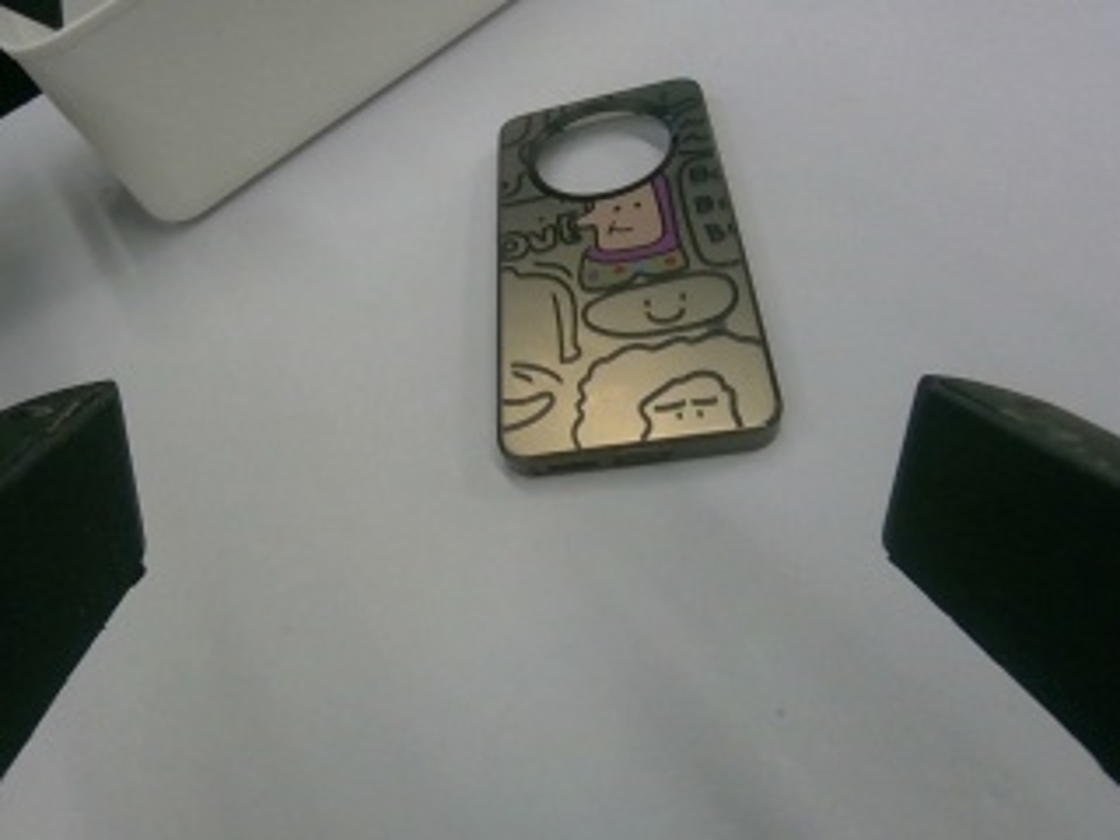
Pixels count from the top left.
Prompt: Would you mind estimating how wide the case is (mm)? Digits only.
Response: 77

